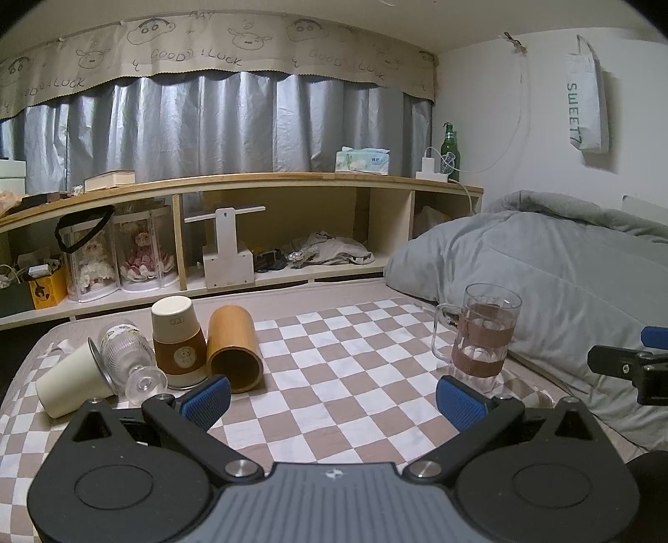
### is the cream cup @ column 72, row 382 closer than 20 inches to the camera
yes

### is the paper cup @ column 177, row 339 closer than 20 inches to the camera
yes

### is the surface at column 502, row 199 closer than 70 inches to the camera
yes

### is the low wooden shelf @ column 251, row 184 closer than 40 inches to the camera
yes

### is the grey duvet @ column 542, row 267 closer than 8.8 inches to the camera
no

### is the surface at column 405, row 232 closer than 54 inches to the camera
yes

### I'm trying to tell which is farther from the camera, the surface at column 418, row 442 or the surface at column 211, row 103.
The surface at column 211, row 103 is the more distant one.

